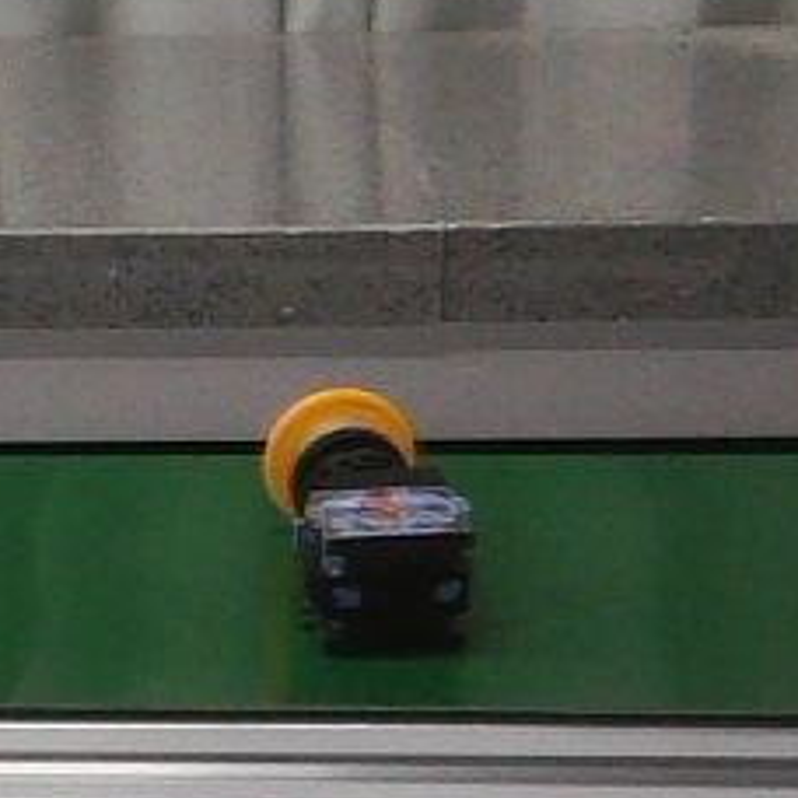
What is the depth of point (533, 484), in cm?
46.2
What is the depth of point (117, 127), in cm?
129.7
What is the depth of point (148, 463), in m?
0.483
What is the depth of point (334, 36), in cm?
120.8
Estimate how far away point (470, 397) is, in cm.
68.1
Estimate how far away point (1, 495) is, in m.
0.468
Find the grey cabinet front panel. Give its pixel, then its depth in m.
(596, 397), 0.680 m
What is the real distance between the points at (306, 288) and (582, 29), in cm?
69.8
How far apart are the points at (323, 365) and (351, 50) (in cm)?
60.8
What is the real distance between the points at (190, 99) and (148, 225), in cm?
63.3
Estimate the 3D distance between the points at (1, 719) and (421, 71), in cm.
99.0
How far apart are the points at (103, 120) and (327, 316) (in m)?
0.692
